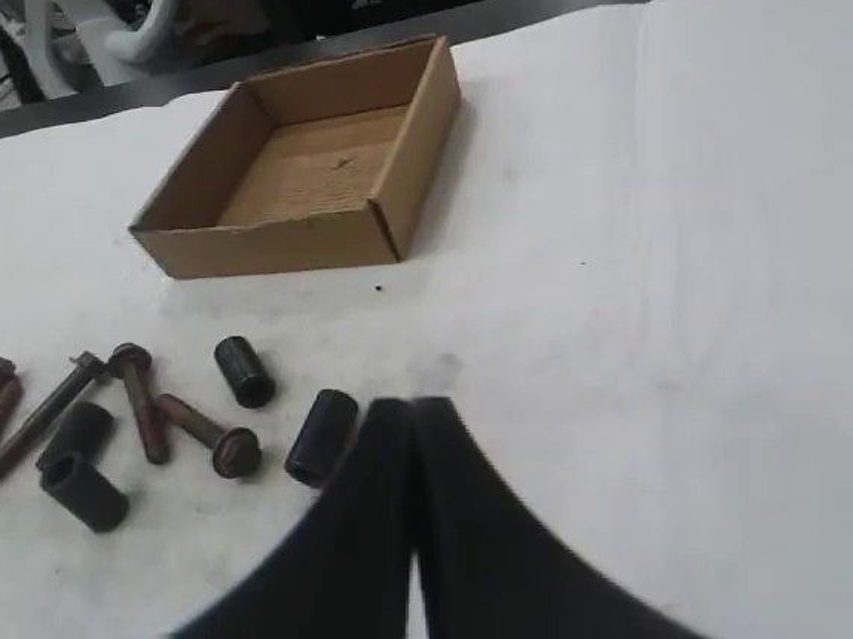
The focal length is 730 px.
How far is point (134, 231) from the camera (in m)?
0.393
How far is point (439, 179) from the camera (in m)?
0.402
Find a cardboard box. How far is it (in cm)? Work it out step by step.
Location: (308, 174)
Opposite edges: (141, 209), (445, 141)
Span in pixels = √((445 - 141)² + (209 - 141)²) = 312 px
Real span ≈ 17.5 cm
Depth = focal length · real span / span in pixels = 730 · 17.5 / 312 = 40.9 cm
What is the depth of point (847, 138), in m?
0.324
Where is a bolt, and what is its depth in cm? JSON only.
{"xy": [130, 360], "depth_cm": 36.1}
